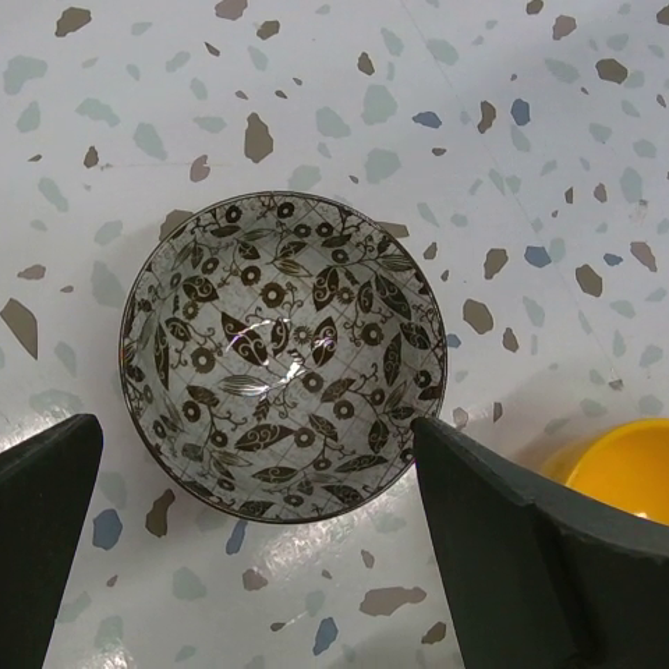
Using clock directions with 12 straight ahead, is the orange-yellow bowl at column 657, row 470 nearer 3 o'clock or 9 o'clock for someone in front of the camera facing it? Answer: 9 o'clock
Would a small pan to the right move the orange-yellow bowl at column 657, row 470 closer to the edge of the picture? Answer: no
